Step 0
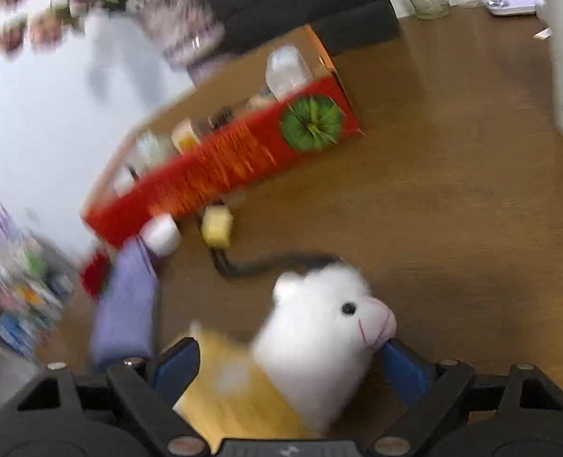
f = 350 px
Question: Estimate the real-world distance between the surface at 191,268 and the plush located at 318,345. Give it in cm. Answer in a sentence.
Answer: The segment joining the surface at 191,268 and the plush located at 318,345 has a length of 21.3 cm.

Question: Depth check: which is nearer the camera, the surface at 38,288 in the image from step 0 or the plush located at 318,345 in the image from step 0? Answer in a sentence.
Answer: In the depth comparison of the surface at 38,288 in the image from step 0 and the plush located at 318,345 in the image from step 0, the closer one is the plush located at 318,345 in the image from step 0.

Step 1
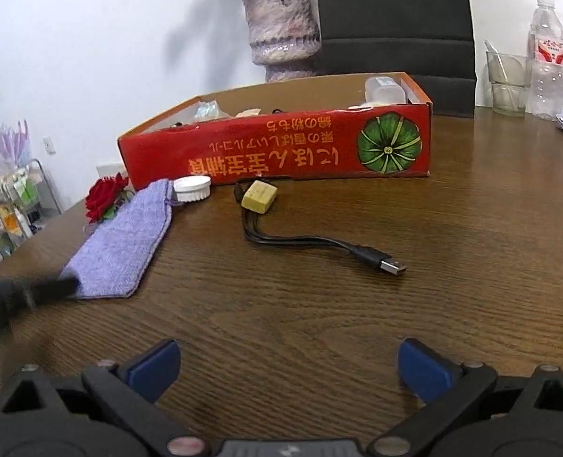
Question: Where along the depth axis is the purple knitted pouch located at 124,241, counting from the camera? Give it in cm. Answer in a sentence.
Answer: The estimated depth of the purple knitted pouch located at 124,241 from the camera is 27.9 cm.

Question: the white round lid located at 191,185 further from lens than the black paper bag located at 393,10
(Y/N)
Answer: N

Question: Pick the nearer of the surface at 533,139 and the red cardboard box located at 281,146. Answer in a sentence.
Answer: Of the surface at 533,139 and the red cardboard box located at 281,146, the one in front from the camera's view is the red cardboard box located at 281,146.

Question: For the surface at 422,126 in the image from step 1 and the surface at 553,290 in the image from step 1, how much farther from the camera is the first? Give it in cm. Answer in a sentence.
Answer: The surface at 422,126 in the image from step 1 is farther from the camera than the surface at 553,290 in the image from step 1 by 11.7 cm.

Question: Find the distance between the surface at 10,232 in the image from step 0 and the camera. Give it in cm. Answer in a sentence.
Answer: From the lens, the surface at 10,232 in the image from step 0 is about 152.9 cm away.

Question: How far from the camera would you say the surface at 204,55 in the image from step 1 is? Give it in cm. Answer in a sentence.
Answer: The z-distance from the camera to the surface at 204,55 in the image from step 1 is 77.8 cm.

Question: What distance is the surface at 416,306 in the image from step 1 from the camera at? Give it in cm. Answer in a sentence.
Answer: The surface at 416,306 in the image from step 1 has a depth from the camera of 17.8 cm.

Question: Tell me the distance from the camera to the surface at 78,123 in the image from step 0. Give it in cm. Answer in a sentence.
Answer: The surface at 78,123 in the image from step 0 appears at a camera distance of 88.8 cm.

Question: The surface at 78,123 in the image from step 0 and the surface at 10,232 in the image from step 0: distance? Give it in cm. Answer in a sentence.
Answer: The real-world distance between the surface at 78,123 in the image from step 0 and the surface at 10,232 in the image from step 0 is approximately 115.0 cm.

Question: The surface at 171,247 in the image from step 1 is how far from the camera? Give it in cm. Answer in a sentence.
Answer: By my estimate, the surface at 171,247 in the image from step 1 is 27.5 cm from the camera.

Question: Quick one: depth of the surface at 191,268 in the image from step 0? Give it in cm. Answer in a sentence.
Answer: The distance from the camera to the surface at 191,268 in the image from step 0 is 31.3 cm.

